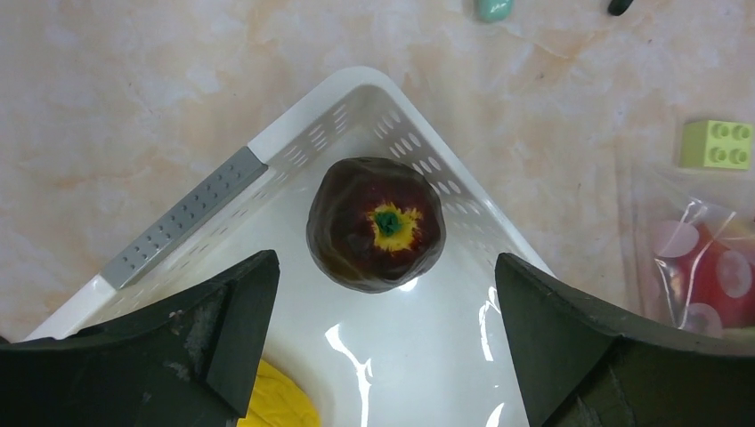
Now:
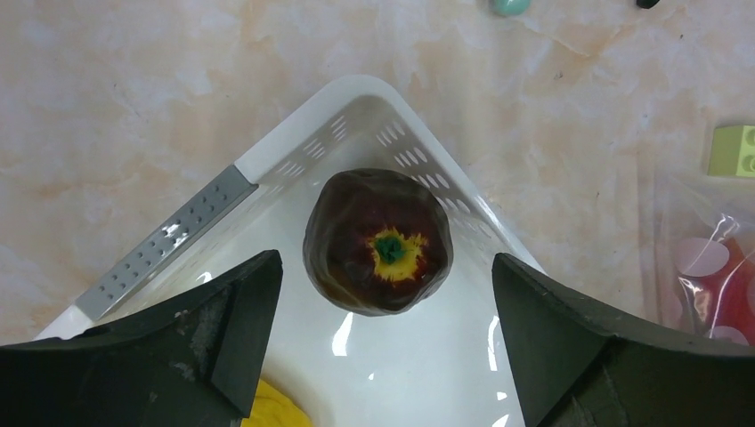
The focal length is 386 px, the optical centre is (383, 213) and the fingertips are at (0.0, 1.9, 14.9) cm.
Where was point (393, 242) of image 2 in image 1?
[391, 216]
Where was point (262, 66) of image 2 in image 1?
[266, 67]
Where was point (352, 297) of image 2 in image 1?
[352, 268]
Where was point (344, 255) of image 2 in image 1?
[346, 229]
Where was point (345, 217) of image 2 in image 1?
[347, 194]
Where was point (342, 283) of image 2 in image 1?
[344, 255]
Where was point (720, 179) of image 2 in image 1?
[690, 170]
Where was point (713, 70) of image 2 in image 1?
[680, 71]
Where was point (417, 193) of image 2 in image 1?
[412, 175]
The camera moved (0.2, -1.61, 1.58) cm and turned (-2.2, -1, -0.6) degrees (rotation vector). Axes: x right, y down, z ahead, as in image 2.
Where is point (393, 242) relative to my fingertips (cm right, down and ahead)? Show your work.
In image 1: (391, 216)
Lens distortion: small
Corrected for the turn = (391, 216) rotated by (2.2, 1, 0.6) degrees = (398, 201)
Parallax in y = 201 - 242 = -41 px
Pixels from centre = 201 - 213 = -12 px
Depth = (focal length * move down - pixels from centre * move ahead) / parallax = (386 * (-1.61) - (-12) * 1.58) / (-41) = (-621.46 - (-18.96)) / (-41) = -602.5 / (-41) = 14.7 cm
Right of the camera = (x - centre x) * depth / focal length = (393 - 383) * 14.7 / 386 = 0.4 cm
Down from the camera = (y - centre y) * depth / focal length = (242 - 213) * 14.7 / 386 = 1.1 cm
From the fingertips = (right, down, depth) - fingertips = (0.4, 1.1, 14.7) - (0.0, 1.9, 14.9) = (0.4, -0.8, -0.2) cm
Is that point where the fingertips would close? yes
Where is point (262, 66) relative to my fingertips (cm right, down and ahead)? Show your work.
In image 1: (266, 67)
Lens distortion: small
Corrected for the turn = (266, 67) rotated by (2.2, 1, 0.6) degrees = (273, 49)
Parallax in y = 49 - 66 = -17 px
Pixels from centre = 49 - 213 = -164 px
Depth = (focal length * move down - pixels from centre * move ahead) / parallax = (386 * (-1.61) - (-164) * 1.58) / (-17) = (-621.46 - (-259.12)) / (-17) = -362.34 / (-17) = 21.3 cm
Right of the camera ~ -6.8 cm
Down from the camera ~ -8.2 cm
From the fingertips = (right, down, depth) - fingertips = (-6.8, -8.2, 21.3) - (0.0, 1.9, 14.9) = (-6.8, -10.1, 6.4) cm
Is that point where the fingertips would close? no
